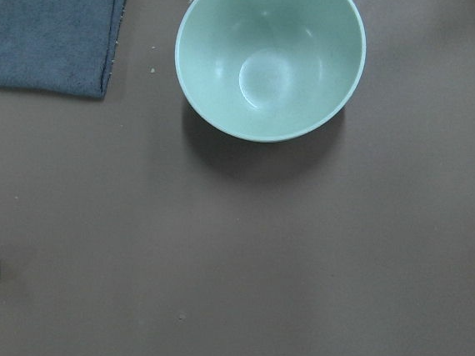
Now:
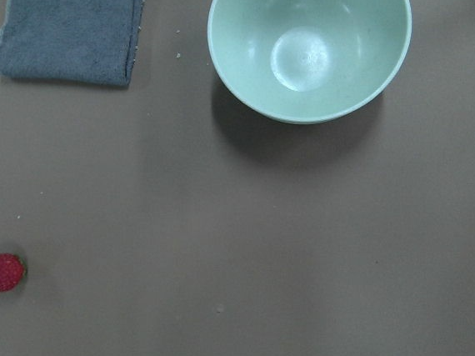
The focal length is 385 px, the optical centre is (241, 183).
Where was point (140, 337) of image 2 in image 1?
[105, 339]
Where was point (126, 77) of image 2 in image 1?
[101, 89]
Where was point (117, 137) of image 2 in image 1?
[90, 146]
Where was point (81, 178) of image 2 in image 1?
[54, 184]
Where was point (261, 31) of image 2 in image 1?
[230, 51]
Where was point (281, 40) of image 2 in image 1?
[248, 61]
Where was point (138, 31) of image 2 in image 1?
[115, 45]
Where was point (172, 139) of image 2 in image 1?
[143, 151]
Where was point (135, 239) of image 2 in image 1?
[104, 245]
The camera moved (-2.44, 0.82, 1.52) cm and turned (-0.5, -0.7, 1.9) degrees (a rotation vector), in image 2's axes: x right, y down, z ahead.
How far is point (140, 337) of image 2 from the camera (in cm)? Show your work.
Match in image 1: (105, 339)
Lens distortion: small
With the camera's turn undone = (105, 339) rotated by (0.5, 0.7, -1.9) degrees = (116, 339)
Parallax in x = 116 - 140 = -24 px
Pixels from centre = 116 - 241 = -125 px
Depth = (focal length * move right - pixels from centre * move ahead) / parallax = (385 * (-2.44) - (-125) * 1.52) / (-24) = (-939.4 - (-190)) / (-24) = -749.4 / (-24) = 31.2 cm
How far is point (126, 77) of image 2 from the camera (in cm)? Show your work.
Match in image 1: (101, 89)
Lens distortion: small
With the camera's turn undone = (101, 89) rotated by (0.5, 0.7, -1.9) degrees = (103, 90)
Parallax in x = 103 - 126 = -23 px
Pixels from centre = 103 - 241 = -138 px
Depth = (focal length * move right - pixels from centre * move ahead) / parallax = (385 * (-2.44) - (-138) * 1.52) / (-23) = (-939.4 - (-209.76)) / (-23) = -729.64 / (-23) = 31.7 cm
